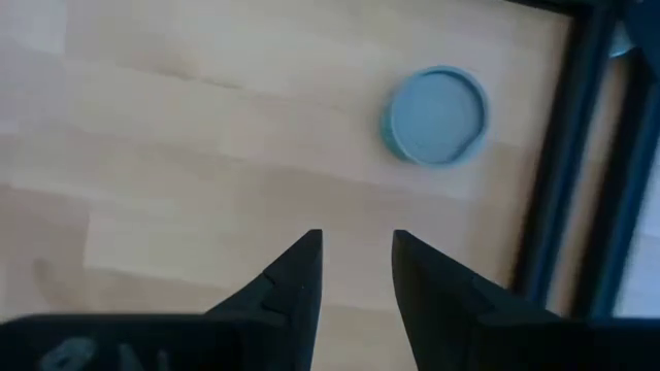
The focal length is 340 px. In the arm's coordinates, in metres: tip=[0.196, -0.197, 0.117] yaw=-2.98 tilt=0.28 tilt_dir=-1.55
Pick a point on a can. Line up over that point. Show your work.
Can: at (437, 114)
Going straight down, the gripper lands at: (335, 194)
Offset right in the image ≈ 0.065 m
Offset up in the image ≈ 0.055 m
Image right, in the arm's axes = (cos(yaw), sin(yaw)) = (cos(-2.98), sin(-2.98)) = (-0.987, -0.161)
Image up, in the arm's axes = (-sin(yaw), cos(yaw)) = (0.161, -0.987)
Move = offset right * image right + offset up * image up = 0.065 * (-0.987, -0.161) + 0.055 * (0.161, -0.987) = (-0.055, -0.065) m
Target = tip + move = (0.196, -0.197) + (-0.055, -0.065) = (0.141, -0.262) m
Length of the move = sqrt((-0.055)^2 + (-0.065)^2) = 0.085 m
Lined up to begin with (within 0.02 m)? 0.085 >= 0.02, so no
